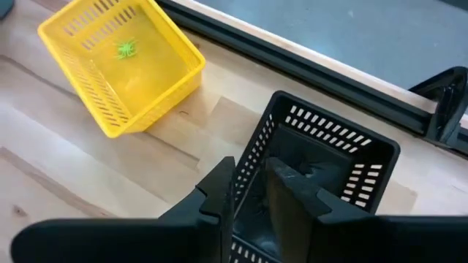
Can you tell which is nearer the fingertips, the black bin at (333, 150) or the green spider? Answer in a sentence.
It's the black bin that's closer.
